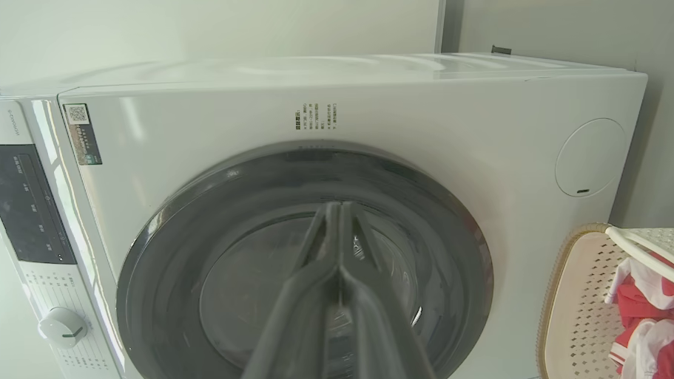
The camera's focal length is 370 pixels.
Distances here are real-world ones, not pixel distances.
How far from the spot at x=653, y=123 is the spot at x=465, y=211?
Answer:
27.8 centimeters.
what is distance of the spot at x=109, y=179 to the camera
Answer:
42.5 centimeters.
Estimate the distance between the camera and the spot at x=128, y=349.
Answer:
47.6 centimeters.
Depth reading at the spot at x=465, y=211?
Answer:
44.3 centimeters.
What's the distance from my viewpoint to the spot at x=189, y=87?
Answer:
40.5 centimeters.
